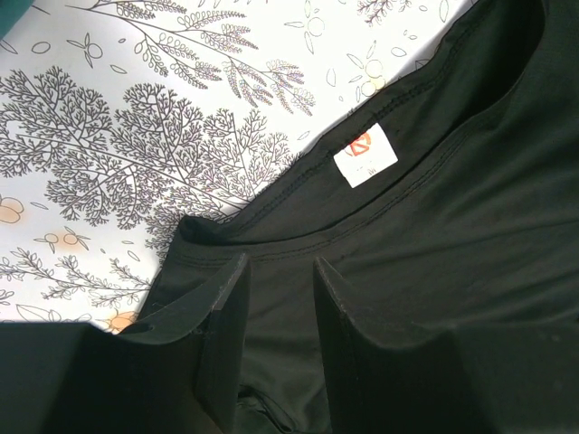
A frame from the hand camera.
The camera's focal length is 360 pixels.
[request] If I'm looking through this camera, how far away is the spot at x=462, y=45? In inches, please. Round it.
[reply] 7 inches from the camera.
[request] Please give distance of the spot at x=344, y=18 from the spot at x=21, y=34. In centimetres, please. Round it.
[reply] About 14 centimetres.
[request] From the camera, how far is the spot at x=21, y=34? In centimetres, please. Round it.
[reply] Somewhere near 14 centimetres.
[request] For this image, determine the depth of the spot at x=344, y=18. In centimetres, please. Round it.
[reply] 16 centimetres.
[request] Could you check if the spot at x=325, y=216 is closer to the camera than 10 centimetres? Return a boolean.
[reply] False
